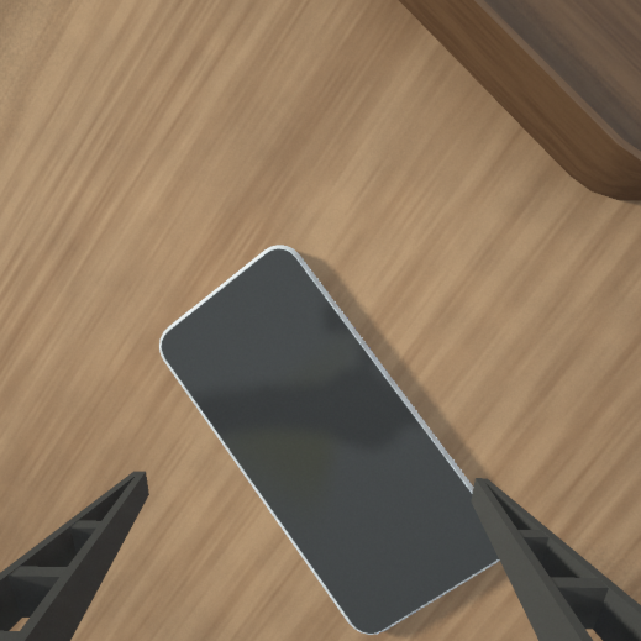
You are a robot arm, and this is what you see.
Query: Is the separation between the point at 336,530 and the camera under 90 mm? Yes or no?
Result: No
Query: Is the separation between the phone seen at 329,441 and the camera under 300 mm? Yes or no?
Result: Yes
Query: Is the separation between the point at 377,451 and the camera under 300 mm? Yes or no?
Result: Yes
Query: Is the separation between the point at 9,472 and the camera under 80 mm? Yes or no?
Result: No
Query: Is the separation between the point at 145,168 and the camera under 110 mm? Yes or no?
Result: No
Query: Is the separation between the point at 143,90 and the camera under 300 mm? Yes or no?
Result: Yes
